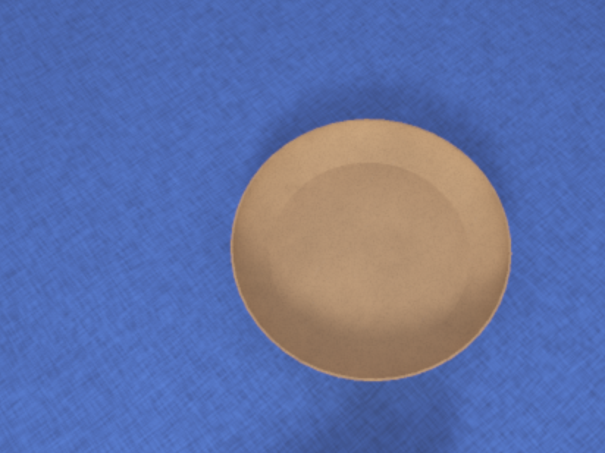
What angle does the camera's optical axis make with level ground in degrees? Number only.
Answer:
67
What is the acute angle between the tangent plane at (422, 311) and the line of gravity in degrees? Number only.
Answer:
90
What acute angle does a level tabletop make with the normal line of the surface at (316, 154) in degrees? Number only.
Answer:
54
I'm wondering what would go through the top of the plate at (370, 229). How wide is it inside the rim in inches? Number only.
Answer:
8.2
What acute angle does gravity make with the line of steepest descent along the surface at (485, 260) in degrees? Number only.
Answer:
58
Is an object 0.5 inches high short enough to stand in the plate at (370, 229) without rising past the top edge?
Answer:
Yes
